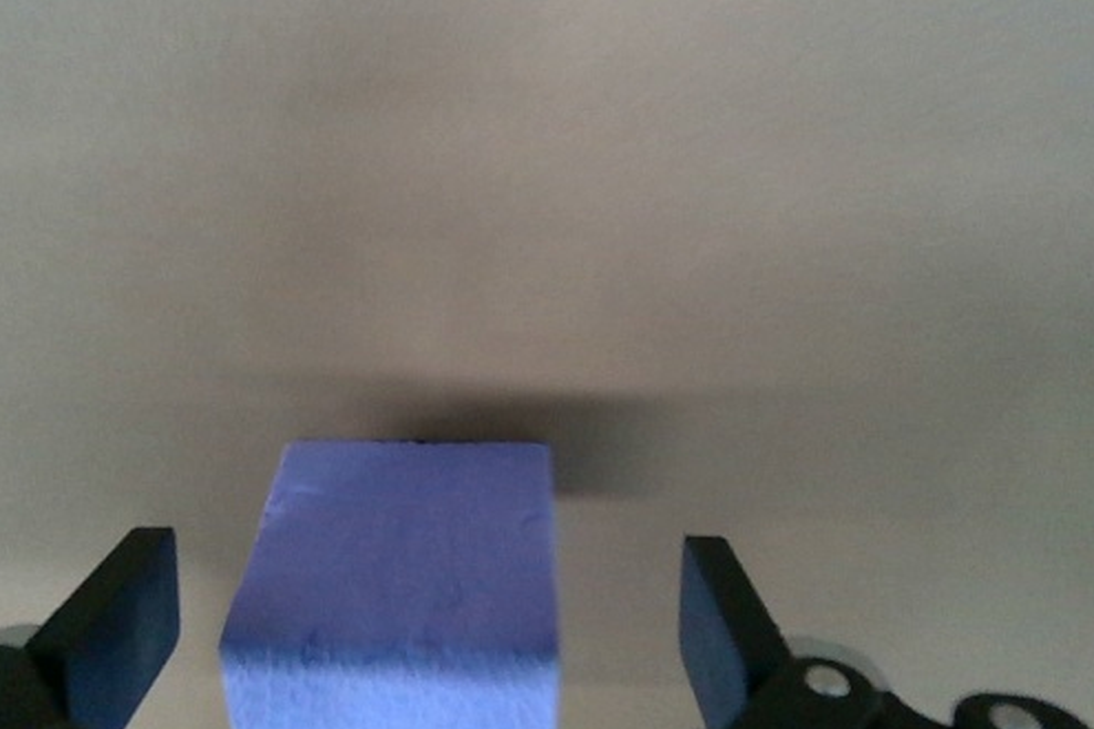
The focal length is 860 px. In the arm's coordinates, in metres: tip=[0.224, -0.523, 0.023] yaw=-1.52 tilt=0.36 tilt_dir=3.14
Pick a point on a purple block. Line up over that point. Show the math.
Purple block: pixel (392, 626)
Spot straight below the gripper: (430, 578)
Offset right in the picture ≈ -0.004 m
Offset up in the picture ≈ 0.011 m, after correcting for the viewing angle (in raw pixels, the point is below the landing spot)
Picture right, in the arm's axes = (cos(yaw), sin(yaw)) = (cos(-1.52), sin(-1.52)) = (0.051, -0.999)
Picture up, in the arm's axes = (-sin(yaw), cos(yaw)) = (0.999, 0.051)
Move = offset right × picture right + offset up × picture up = -0.004 × (0.051, -0.999) + 0.011 × (0.999, 0.051) = (0.011, 0.005) m
Goal = tip + move = (0.224, -0.523) + (0.011, 0.005) = (0.235, -0.518) m
Distance to move = √(0.011² + 0.005²) = 0.012 m
Lined up already (within 0.02 m)? 0.012 < 0.02, so yes
